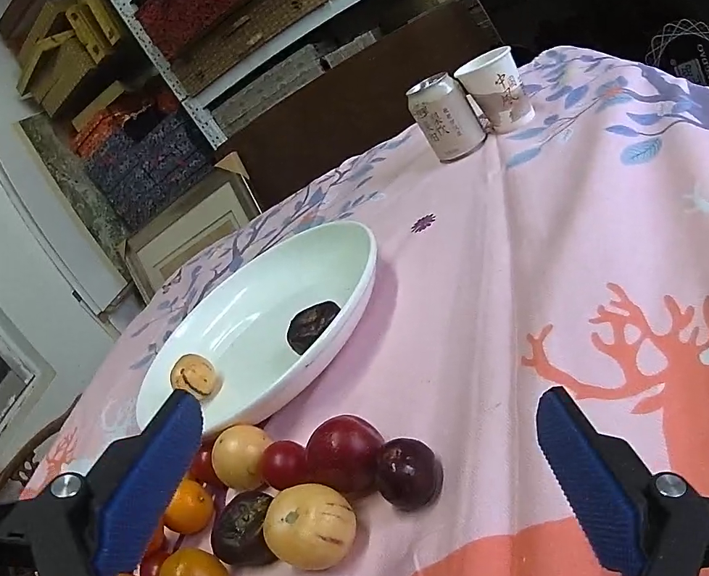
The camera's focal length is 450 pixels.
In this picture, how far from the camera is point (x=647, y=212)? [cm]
21.9
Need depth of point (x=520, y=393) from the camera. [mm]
189
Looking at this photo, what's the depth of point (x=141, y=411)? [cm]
34.5
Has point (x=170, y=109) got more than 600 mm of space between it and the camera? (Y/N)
Y
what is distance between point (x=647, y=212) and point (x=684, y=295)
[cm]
7.3
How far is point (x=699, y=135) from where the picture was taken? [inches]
8.8
